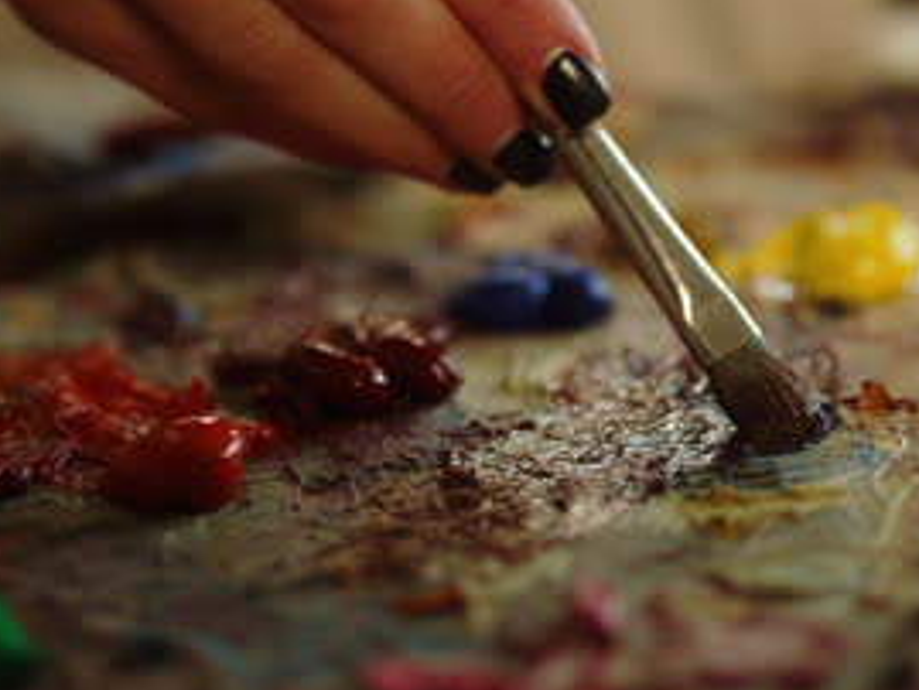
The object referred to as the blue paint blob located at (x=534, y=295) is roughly 1 in long.
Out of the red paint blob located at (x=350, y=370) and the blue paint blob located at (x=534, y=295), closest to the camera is the red paint blob.
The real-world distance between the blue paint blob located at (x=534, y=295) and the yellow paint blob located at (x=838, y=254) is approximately 2 in.
